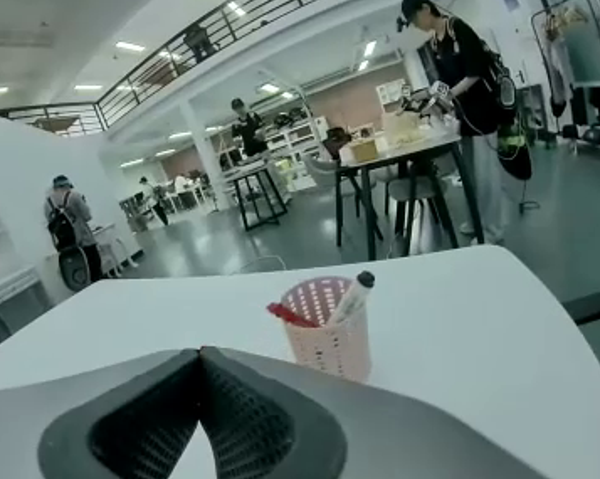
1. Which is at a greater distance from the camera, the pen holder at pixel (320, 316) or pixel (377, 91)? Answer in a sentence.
Of the pen holder at pixel (320, 316) and pixel (377, 91), the more remote from the camera is pixel (377, 91).
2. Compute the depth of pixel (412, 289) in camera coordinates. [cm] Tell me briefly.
In camera coordinates, pixel (412, 289) has a depth of 39.5 cm.
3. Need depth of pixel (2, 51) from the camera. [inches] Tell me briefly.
The range from the camera to pixel (2, 51) is 87.4 in.
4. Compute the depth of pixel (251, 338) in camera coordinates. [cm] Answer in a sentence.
Relative to the camera, pixel (251, 338) sits at a depth of 37.2 cm.
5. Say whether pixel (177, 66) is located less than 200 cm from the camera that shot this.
no
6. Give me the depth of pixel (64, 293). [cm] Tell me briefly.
Pixel (64, 293) appears at a camera distance of 214.9 cm.
